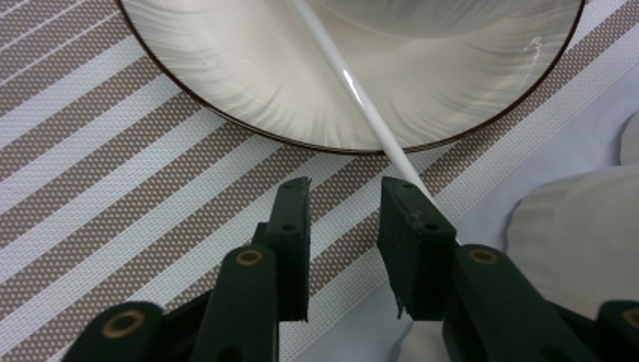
Q: the surface at [544, 184] further from lens than the surface at [587, 281]
Write 1 for yes and 0 for no.
A: 1
Q: The plate at [249, 83] is how far from the camera? A rough figure will do.
A: 13 centimeters
Q: The surface at [463, 147] vs the surface at [517, 74]: how much deeper into the scene is the first? A rough figure will do.
A: 2 centimeters
